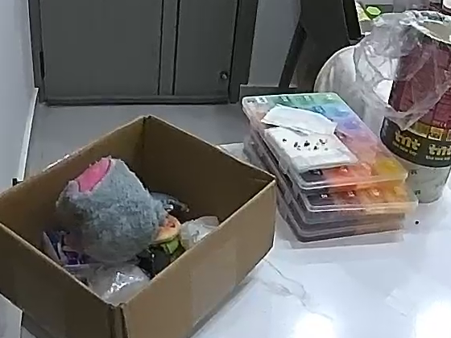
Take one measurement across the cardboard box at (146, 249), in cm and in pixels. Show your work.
Actual size ~ 18.7 cm
Edge pixels: (59, 160), (211, 316)
Apparent size = sqrt((211 - 59)**2 + (316 - 160)**2) = 218 px
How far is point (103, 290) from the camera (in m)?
0.465
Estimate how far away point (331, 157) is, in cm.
60.3
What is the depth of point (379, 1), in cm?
199.8
